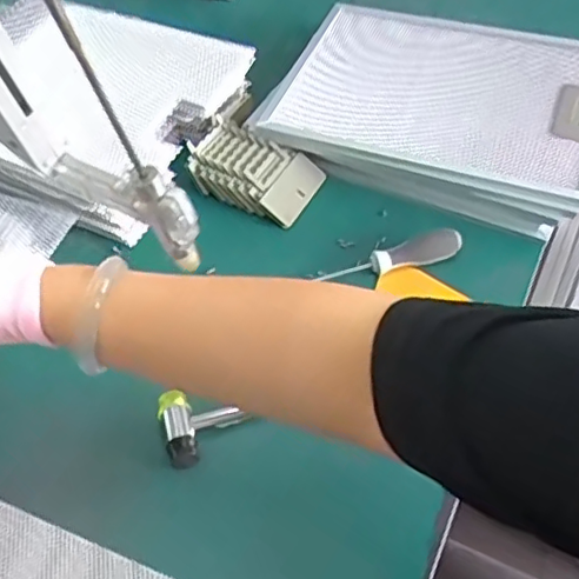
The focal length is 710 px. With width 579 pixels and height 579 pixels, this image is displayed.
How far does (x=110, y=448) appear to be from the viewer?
583 millimetres

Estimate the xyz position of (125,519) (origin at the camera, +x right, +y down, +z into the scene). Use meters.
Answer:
(-0.124, 0.173, 0.534)

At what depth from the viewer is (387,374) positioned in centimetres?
38.8

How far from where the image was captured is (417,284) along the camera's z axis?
2.195ft

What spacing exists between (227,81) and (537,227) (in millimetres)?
355

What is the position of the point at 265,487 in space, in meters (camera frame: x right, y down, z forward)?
(-0.019, 0.153, 0.550)

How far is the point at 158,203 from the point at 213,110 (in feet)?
1.687

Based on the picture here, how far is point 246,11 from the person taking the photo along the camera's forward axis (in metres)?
1.007

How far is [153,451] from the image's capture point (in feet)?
1.890

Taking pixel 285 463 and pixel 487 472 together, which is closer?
pixel 487 472

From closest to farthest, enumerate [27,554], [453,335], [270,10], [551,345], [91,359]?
1. [551,345]
2. [453,335]
3. [91,359]
4. [27,554]
5. [270,10]

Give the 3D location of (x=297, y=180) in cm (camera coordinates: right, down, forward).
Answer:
(0.8, -11.4, 73.9)

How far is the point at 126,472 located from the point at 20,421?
0.345 ft

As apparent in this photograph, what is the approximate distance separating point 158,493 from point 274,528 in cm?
9.4

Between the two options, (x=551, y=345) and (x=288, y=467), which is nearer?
(x=551, y=345)

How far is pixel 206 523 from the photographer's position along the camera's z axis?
0.531 metres

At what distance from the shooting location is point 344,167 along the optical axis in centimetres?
74.7

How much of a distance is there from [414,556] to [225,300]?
0.796 ft

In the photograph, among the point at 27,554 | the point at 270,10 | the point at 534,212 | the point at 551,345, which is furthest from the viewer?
the point at 270,10

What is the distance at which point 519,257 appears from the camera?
682 millimetres

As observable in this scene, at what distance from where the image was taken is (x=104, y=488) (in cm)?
55.6

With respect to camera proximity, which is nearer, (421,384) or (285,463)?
(421,384)

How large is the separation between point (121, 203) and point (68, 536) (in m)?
0.351
